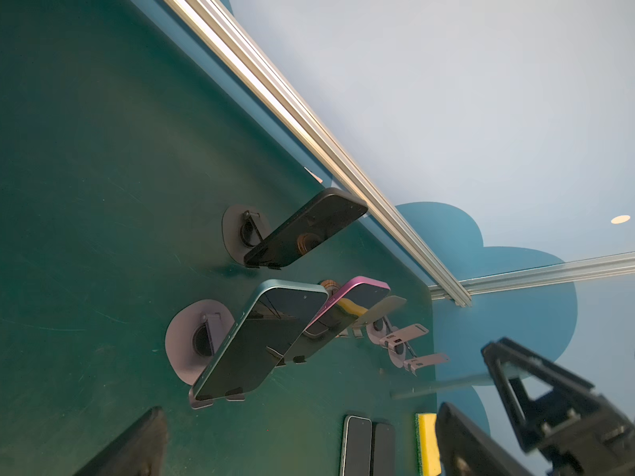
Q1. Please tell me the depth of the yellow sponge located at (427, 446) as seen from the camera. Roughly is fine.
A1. 22 inches

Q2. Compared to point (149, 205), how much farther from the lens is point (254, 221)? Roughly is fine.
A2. 3 inches

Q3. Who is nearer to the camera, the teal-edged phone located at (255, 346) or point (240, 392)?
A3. The teal-edged phone located at (255, 346)

